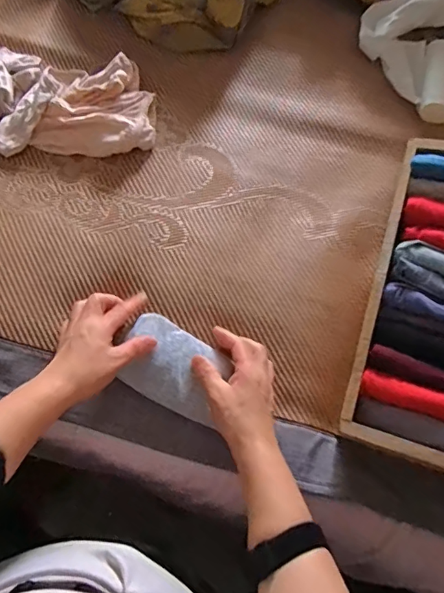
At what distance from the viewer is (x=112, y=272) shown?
0.573m

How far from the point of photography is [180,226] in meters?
0.601

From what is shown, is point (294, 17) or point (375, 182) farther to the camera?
point (294, 17)

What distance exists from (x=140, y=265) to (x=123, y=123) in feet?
0.666

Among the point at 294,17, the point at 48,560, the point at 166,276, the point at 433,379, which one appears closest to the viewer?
the point at 48,560

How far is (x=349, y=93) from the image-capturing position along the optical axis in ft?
2.358

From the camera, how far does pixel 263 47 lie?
0.719 m

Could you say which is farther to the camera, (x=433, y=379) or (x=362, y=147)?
(x=362, y=147)

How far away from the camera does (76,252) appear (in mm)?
571

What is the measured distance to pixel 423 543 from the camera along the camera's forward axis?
536 mm

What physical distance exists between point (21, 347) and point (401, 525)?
458 mm

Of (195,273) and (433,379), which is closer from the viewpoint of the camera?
(433,379)

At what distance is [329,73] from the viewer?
72.7cm

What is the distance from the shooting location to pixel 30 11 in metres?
0.682

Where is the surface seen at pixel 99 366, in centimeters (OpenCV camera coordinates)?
(-12.6, 6.9, 47.0)

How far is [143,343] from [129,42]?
48.0cm

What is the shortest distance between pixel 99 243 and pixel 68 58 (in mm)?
328

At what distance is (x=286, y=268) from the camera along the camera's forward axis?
61.0 centimetres

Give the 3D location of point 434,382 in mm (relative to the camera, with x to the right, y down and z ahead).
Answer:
(216, 86, 519)

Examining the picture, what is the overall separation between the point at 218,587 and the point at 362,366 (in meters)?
0.335

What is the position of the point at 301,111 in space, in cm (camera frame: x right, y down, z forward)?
(11.5, -27.9, 69.3)

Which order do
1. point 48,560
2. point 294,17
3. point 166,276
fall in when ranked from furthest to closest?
point 294,17, point 166,276, point 48,560

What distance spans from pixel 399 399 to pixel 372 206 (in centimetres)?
26.5
